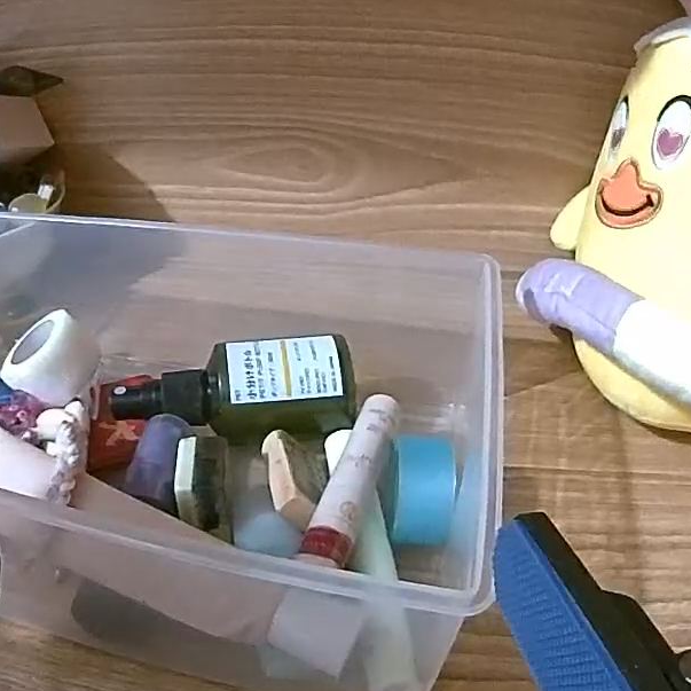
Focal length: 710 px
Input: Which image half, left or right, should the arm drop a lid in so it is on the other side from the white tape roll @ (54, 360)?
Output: right
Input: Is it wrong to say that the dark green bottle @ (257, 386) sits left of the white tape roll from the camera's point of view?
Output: yes
